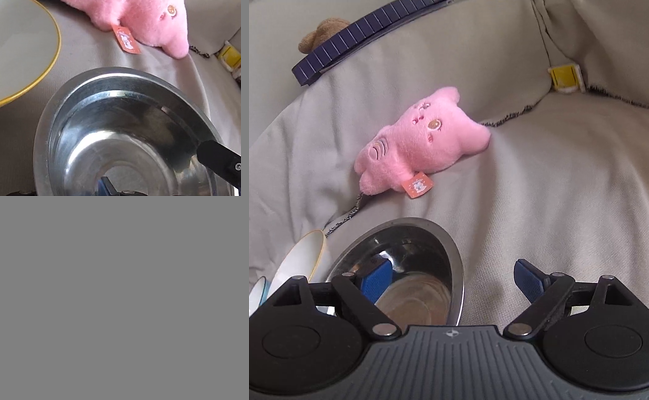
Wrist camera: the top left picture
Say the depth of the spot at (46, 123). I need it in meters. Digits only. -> 0.115
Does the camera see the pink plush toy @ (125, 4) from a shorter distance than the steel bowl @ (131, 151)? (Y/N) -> N
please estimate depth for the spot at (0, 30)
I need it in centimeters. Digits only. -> 17.4
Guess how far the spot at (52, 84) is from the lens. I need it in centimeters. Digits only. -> 21.3
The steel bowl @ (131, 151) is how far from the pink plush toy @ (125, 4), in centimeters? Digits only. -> 22.3
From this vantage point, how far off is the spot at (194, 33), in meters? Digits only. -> 0.506
